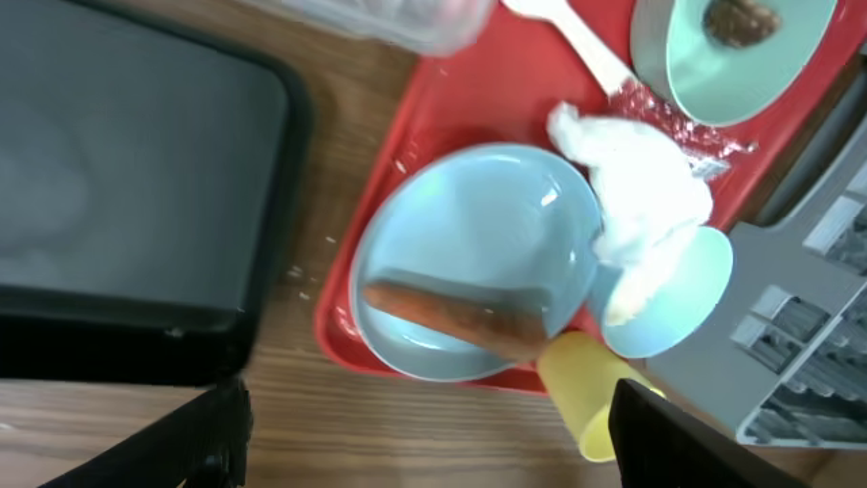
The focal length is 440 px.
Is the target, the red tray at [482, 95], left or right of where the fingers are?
right
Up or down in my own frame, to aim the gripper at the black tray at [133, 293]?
down
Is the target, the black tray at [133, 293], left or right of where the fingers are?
left
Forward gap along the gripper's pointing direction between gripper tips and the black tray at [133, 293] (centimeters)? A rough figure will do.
~14 cm
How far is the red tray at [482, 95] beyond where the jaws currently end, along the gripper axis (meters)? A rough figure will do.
~0.20 m
